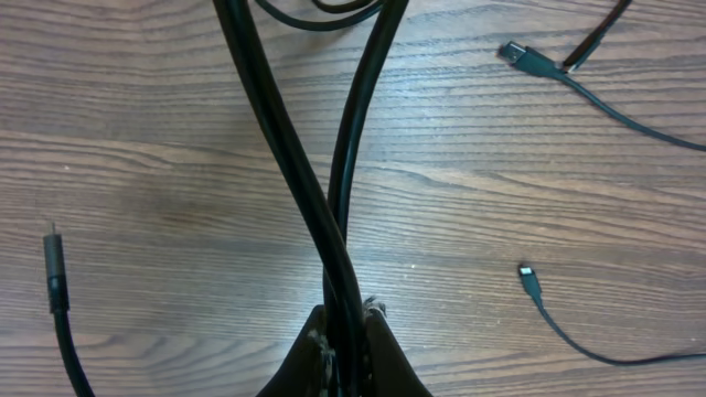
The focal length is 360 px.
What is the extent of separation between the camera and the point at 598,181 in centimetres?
29.2

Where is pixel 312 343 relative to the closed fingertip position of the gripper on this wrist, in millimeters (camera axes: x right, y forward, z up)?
(-7, -24, 5)

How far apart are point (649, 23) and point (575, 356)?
0.288 m

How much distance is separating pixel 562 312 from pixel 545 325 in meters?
0.019

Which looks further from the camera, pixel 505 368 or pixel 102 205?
pixel 505 368

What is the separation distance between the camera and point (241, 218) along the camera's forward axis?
278mm

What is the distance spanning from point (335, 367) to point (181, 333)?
10.54 inches

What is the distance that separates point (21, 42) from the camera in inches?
9.36

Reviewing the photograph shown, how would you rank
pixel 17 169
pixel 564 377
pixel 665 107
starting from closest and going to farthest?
pixel 17 169 → pixel 665 107 → pixel 564 377

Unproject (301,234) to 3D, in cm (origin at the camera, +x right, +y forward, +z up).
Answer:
(-4.2, 28.5, -2.8)

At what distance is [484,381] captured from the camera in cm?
33.4

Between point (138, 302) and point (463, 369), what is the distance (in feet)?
0.950

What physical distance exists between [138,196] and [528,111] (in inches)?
11.95

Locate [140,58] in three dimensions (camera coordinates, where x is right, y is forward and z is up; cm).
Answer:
(-14.7, 24.5, 9.7)

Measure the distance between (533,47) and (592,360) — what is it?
29.1cm

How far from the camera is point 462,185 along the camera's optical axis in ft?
0.932

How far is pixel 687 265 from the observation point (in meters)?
0.318

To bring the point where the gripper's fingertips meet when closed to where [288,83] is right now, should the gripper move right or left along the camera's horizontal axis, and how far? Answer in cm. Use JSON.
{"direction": "left", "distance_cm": 4.6}

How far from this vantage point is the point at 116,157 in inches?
10.23

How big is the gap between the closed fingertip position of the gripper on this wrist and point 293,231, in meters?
0.194

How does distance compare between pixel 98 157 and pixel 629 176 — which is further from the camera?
pixel 629 176

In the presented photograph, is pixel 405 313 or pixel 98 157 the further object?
pixel 405 313

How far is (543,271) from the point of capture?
12.17 inches

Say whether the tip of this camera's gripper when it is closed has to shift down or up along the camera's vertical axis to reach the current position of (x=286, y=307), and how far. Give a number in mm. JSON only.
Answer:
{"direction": "down", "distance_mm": 57}

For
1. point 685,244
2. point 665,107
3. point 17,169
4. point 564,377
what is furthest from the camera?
point 564,377

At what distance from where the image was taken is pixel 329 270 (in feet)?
0.256

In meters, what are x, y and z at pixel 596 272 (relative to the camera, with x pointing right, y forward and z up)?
(0.213, 0.313, -0.065)
